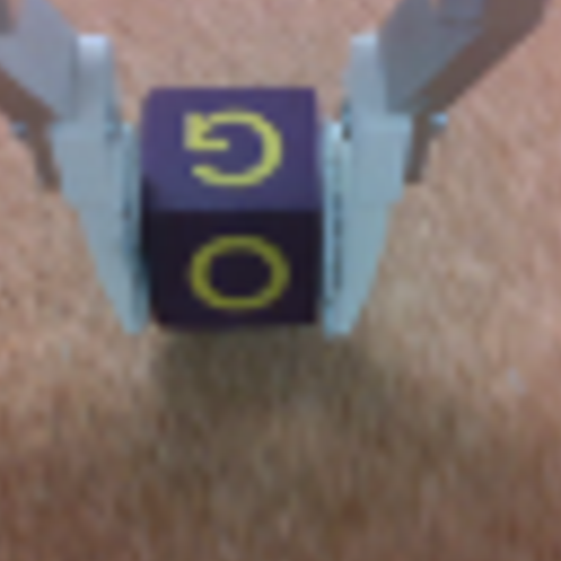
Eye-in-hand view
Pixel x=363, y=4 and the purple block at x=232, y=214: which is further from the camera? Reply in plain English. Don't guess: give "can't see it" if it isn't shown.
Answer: Farther: pixel x=363, y=4
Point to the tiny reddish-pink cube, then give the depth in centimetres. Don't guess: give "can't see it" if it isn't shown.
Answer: can't see it
